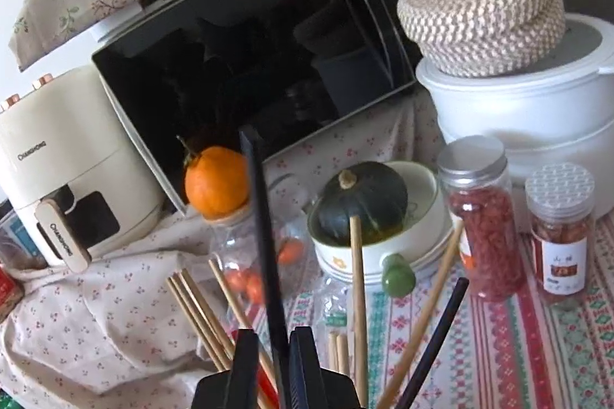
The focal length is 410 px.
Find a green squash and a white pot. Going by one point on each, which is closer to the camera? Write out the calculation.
Green squash: pixel (370, 192), depth ~ 40.6 cm
White pot: pixel (566, 107), depth ~ 26.6 cm
Comparison: 26.6 < 40.6
Closer: white pot
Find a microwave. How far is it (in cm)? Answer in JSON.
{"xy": [284, 40], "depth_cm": 49.0}
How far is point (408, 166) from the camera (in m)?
0.452
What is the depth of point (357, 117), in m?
0.587
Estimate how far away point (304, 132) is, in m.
0.551
